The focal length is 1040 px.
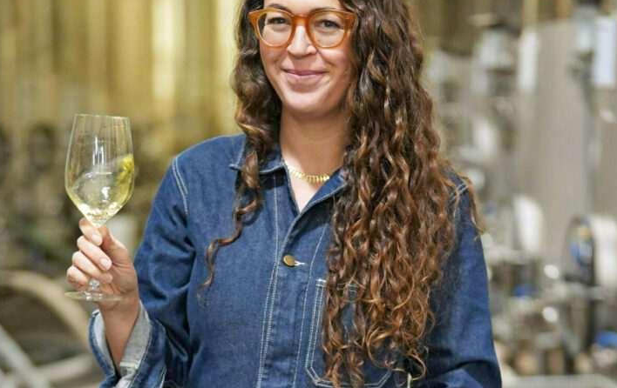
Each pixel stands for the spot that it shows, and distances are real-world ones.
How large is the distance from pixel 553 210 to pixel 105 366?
2860 mm

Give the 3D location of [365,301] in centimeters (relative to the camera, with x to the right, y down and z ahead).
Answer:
(8, 15, 141)

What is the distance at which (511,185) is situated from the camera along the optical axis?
176 inches

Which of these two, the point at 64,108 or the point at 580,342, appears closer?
the point at 580,342

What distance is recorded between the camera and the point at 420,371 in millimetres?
1469

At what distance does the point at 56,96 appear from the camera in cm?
559

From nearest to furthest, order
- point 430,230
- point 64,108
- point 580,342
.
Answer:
point 430,230, point 580,342, point 64,108

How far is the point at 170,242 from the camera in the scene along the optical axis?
149cm

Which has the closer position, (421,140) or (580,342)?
(421,140)

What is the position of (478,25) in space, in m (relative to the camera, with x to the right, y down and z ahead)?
(0.77, -0.77, 4.75)

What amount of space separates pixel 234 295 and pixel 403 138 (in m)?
0.32

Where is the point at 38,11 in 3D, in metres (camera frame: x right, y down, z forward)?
(-1.39, -0.94, 5.30)

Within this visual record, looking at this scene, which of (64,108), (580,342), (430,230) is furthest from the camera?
(64,108)

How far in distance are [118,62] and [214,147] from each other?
504cm

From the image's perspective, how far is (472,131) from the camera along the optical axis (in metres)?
4.97

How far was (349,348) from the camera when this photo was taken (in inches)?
55.1

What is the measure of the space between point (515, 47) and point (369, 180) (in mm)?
3149

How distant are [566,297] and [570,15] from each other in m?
1.00

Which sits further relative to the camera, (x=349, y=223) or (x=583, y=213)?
(x=583, y=213)

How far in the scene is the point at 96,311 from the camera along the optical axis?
145 centimetres

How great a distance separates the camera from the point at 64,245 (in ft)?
17.8

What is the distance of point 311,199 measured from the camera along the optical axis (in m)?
1.44

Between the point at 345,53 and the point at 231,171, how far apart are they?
0.82ft
